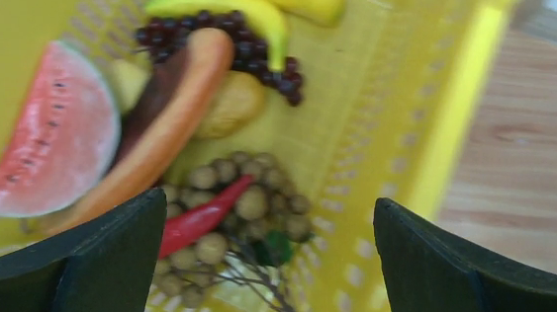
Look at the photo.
<question>quick one: x, y, z of the food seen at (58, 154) from the camera in cm? axes x forward, y right, z down.</question>
<answer>(32.5, -17.9, 0.1)</answer>
